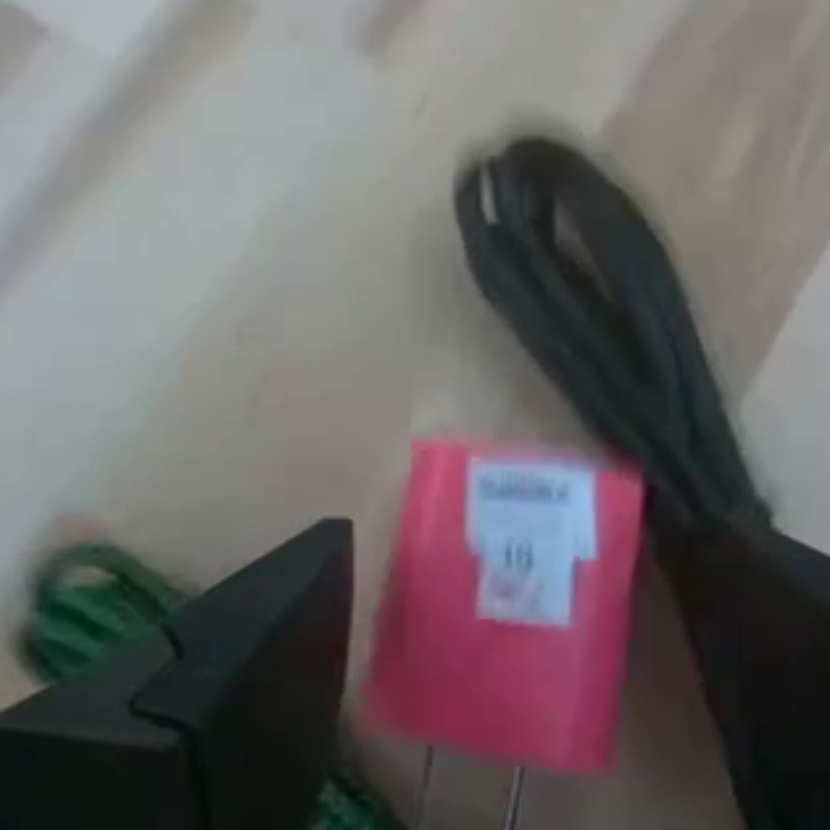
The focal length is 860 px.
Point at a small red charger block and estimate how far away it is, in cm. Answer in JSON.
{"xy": [501, 617], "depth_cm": 10.7}
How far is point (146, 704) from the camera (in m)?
0.06
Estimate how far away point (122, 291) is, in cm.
15.9
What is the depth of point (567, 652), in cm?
10.6
